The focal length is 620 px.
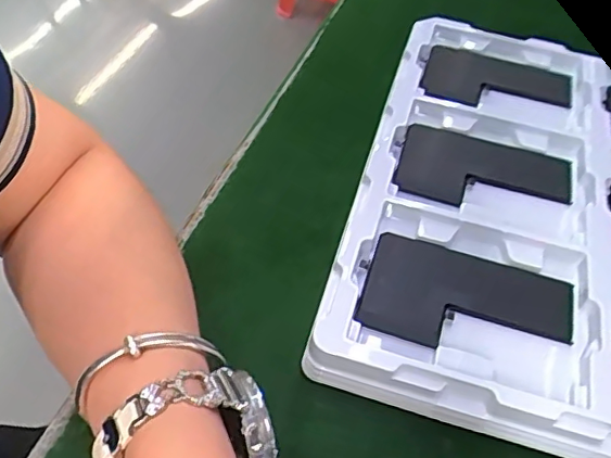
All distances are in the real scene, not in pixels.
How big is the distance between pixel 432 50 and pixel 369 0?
0.135 meters

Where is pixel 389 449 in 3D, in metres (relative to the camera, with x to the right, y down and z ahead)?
(0.039, 0.104, 0.290)

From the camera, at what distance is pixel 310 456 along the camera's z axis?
0.932 feet

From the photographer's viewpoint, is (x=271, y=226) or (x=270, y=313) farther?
(x=271, y=226)

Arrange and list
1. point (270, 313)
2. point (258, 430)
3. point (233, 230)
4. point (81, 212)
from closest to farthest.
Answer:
point (258, 430)
point (81, 212)
point (270, 313)
point (233, 230)

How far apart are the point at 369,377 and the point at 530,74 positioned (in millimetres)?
284

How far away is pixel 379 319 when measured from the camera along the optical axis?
0.305 m

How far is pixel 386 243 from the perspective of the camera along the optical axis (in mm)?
343

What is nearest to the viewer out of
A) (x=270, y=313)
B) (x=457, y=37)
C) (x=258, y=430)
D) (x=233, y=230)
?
(x=258, y=430)

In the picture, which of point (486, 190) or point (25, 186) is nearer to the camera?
point (25, 186)

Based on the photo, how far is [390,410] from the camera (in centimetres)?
30.4

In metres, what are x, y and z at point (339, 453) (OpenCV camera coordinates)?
(0.016, 0.104, 0.287)

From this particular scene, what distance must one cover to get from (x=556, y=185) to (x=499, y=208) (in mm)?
46

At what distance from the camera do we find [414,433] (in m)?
0.296

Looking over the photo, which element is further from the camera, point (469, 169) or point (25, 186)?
point (469, 169)

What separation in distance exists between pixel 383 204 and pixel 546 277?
0.317 ft

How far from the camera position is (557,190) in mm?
377

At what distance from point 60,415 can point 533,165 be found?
30.6 centimetres

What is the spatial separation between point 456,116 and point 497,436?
0.696 ft

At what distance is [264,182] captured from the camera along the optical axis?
400 mm

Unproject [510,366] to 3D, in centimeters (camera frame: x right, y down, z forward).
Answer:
(9.9, 6.6, 29.7)

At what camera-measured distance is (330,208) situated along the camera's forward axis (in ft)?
1.235

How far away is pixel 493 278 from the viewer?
13.09 inches
